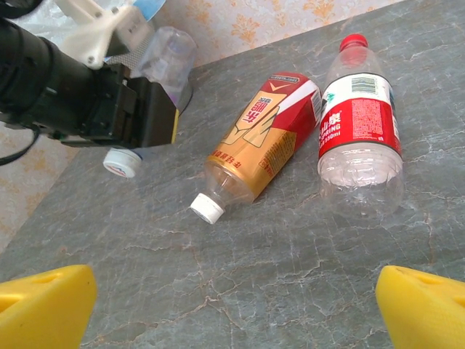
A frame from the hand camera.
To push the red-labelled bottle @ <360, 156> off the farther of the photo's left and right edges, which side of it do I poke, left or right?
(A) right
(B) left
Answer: (A) right
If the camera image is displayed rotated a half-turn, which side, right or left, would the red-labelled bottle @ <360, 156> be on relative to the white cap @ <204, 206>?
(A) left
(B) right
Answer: (A) left
